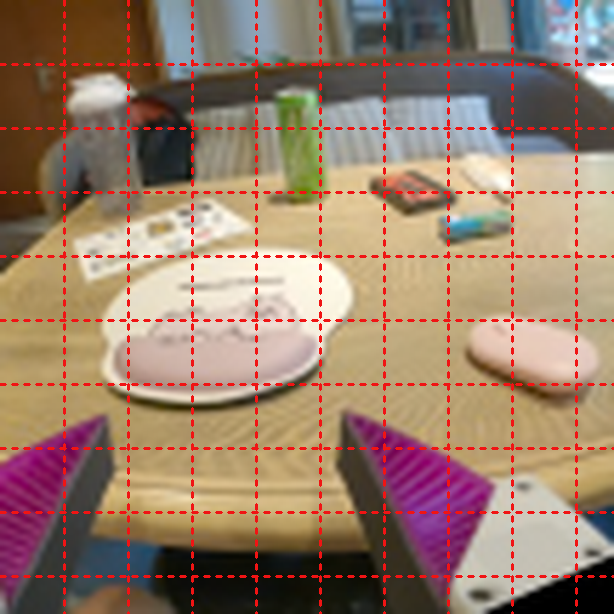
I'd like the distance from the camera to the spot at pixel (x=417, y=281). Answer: roughly 46.3cm
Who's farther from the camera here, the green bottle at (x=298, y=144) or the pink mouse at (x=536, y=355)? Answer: the green bottle
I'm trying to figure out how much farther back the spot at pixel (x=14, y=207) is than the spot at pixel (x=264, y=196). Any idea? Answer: roughly 237.9cm
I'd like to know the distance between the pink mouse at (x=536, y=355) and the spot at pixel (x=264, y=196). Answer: roughly 49.1cm
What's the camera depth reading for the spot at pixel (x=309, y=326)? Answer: roughly 41.2cm
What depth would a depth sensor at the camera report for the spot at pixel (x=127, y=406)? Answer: roughly 34.5cm
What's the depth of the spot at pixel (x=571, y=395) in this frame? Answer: roughly 30.6cm
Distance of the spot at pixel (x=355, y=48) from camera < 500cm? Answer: yes
